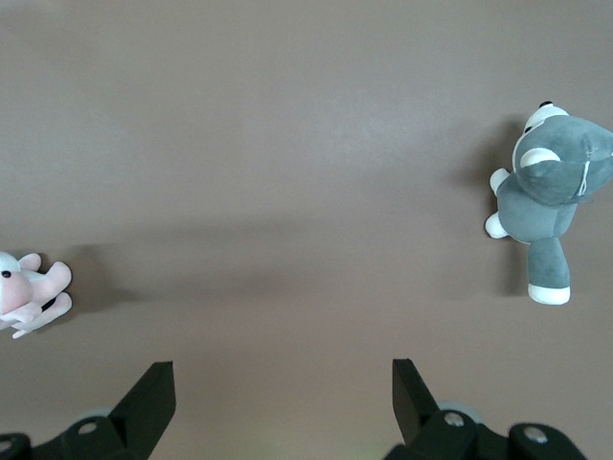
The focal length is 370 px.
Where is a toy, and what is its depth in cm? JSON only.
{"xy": [33, 299], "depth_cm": 55.6}
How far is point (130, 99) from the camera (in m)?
0.588
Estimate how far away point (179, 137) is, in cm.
59.6
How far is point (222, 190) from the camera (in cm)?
60.7
